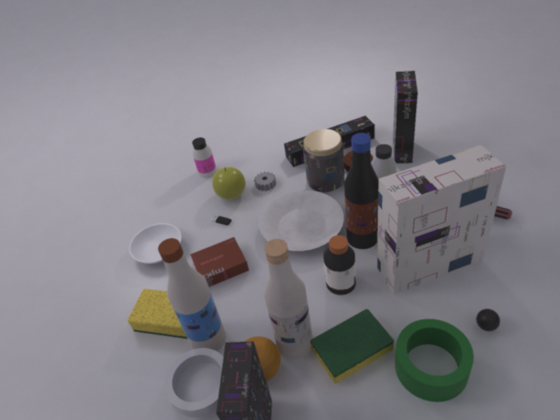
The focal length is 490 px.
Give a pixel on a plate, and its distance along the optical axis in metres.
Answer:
(302, 219), 0.975 metres

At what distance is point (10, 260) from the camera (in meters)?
1.00

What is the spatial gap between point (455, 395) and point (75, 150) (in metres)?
1.06

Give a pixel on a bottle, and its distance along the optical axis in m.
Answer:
(191, 299), 0.690 m

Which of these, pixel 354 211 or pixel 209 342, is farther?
pixel 354 211

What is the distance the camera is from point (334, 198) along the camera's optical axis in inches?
39.87

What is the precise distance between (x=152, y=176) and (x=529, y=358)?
2.783 ft

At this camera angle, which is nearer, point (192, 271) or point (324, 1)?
point (192, 271)

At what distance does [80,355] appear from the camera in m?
0.82

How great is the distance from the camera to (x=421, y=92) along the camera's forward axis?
4.133 ft

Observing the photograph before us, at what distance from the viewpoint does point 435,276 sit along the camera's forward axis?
829 mm

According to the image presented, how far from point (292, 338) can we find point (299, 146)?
0.50 m

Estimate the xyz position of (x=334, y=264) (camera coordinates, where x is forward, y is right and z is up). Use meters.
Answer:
(0.786, 0.089, -0.089)

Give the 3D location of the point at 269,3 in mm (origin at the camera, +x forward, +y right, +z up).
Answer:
(1822, -41, 774)

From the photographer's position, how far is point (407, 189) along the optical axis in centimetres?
69.4

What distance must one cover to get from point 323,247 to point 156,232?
0.34 metres

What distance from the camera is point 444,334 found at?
0.72 m

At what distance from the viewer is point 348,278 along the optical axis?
809mm

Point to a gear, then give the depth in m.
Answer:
(264,181), 1.053 m

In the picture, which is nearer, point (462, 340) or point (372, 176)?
point (462, 340)
